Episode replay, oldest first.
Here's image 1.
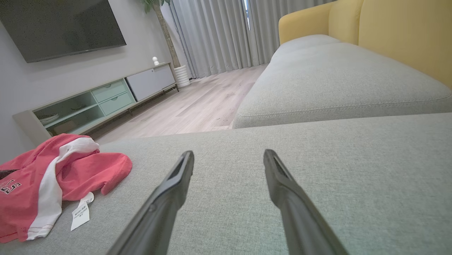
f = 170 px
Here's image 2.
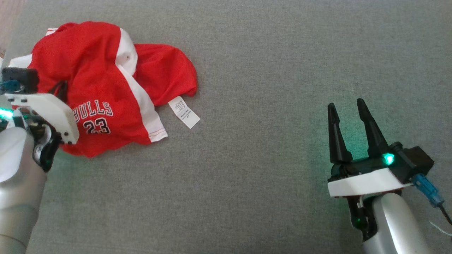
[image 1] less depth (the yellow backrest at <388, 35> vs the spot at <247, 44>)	the yellow backrest at <388, 35>
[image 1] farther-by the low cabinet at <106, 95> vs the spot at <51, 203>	1627 millimetres
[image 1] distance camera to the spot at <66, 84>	1804 millimetres
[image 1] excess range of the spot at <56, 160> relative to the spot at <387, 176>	116 millimetres
